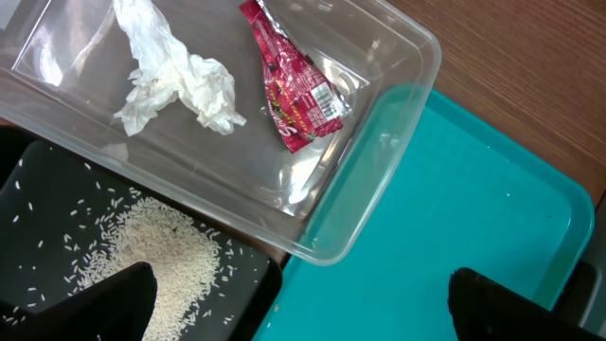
hand lateral shift for the white tissue near (173, 76):
10.3 centimeters to the left.
finger-to-teal tray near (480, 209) gap:
32.7 centimeters.
the red snack wrapper lateral displacement relative to the gripper:
0.4 centimeters to the right.
wrist-cam vertical offset from the tool axis to the white tissue near (173, 76):
3.3 centimeters up.
axial distance tip to the red snack wrapper:
21.1 centimeters.
